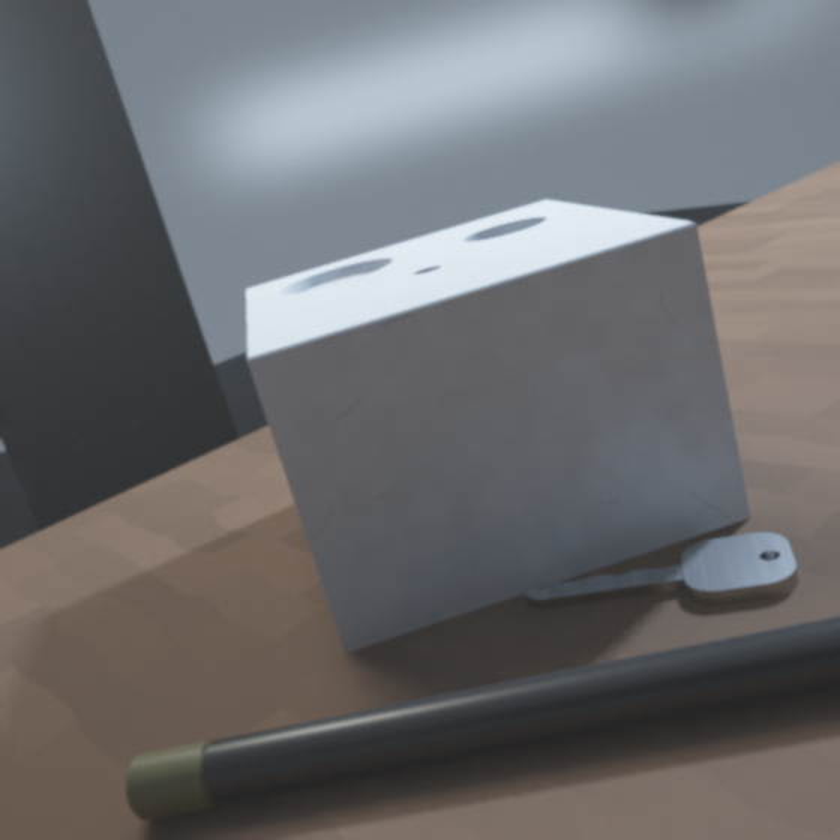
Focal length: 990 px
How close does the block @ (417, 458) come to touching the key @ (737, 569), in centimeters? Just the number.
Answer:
0.5
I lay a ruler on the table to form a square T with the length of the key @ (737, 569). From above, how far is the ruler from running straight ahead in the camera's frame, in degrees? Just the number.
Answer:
11
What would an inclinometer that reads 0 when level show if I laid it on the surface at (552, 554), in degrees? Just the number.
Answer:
90
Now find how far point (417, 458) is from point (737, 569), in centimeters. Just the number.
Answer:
6.6
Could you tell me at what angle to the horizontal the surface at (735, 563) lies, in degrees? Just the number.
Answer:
0
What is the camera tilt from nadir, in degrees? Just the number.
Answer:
73
